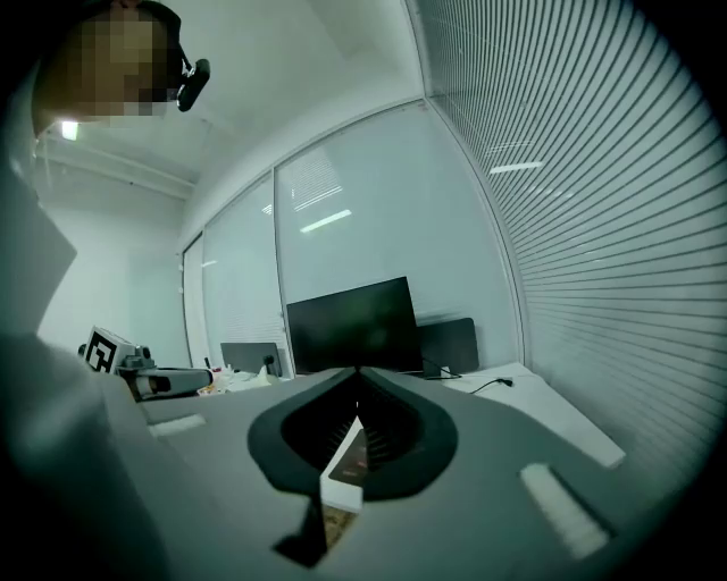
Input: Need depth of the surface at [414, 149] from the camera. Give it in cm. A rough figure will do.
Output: Close to 77 cm.
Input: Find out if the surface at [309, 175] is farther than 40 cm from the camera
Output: yep
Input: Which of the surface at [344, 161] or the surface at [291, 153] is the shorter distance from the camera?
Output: The surface at [344, 161] is nearer the lens.
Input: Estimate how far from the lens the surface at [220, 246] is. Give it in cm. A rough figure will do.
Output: Maybe 133 cm.
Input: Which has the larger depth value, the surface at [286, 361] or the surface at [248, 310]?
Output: Farther: the surface at [248, 310]
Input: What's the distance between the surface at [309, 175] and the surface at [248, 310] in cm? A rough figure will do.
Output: approx 105 cm
